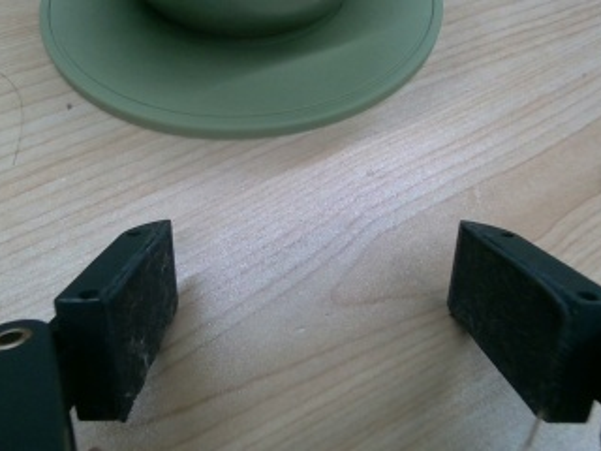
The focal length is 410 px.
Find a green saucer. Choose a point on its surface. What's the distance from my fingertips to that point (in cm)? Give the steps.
Where the fingertips would meet: pixel (307, 252), depth ≈ 11.4 cm
Green saucer: pixel (188, 81), depth ≈ 13.9 cm
Forward = object depth - fingertip depth = 13.9 - 11.4 = 2.5 cm
Right of the fingertips ≈ -3.8 cm
Down from the fingertips ≈ -5.7 cm
Straight-line distance = sqrt(forward^2 + right^2 + down^2) = sqrt(2.5^2 + (-3.8)^2 + (-5.7)^2) = 7.3 cm
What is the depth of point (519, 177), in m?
0.124
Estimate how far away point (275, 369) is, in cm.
9.7
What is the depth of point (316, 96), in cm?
13.6
